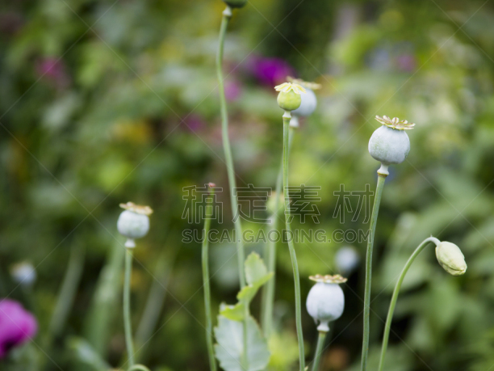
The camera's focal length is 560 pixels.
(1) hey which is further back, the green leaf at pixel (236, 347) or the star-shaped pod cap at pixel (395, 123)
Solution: green leaf
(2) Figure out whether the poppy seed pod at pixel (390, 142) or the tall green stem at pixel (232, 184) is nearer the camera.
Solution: poppy seed pod
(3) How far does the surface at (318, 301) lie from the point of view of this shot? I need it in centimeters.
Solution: 50.0
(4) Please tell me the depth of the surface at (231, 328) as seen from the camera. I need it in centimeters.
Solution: 58.7
